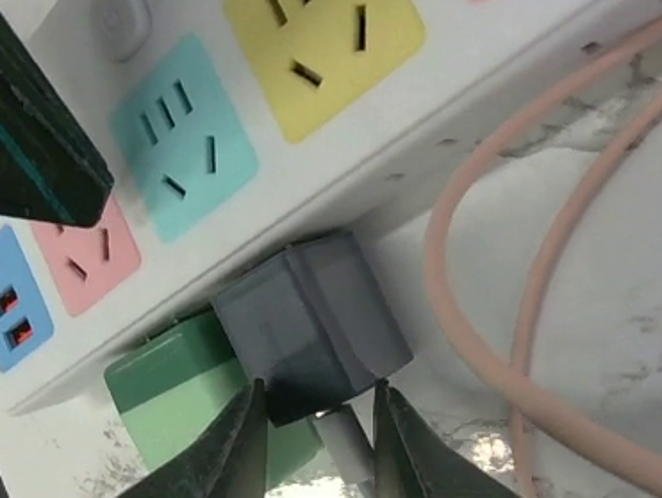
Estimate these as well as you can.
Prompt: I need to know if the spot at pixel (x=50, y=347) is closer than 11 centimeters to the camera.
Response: no

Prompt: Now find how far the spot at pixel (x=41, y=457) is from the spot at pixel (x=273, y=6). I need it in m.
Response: 0.196 meters

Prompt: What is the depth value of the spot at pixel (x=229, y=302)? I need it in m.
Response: 0.149 meters

